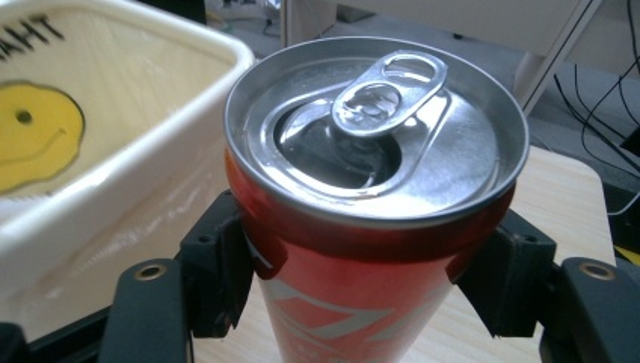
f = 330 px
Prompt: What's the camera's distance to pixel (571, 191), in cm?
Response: 32.3 cm

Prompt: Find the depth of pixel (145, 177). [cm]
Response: 11.7 cm

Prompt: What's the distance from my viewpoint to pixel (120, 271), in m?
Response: 0.126 m

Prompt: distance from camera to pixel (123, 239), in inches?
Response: 4.7 in

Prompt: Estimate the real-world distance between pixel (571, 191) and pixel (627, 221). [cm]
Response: 109.8 cm

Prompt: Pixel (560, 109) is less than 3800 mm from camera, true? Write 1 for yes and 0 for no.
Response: 1

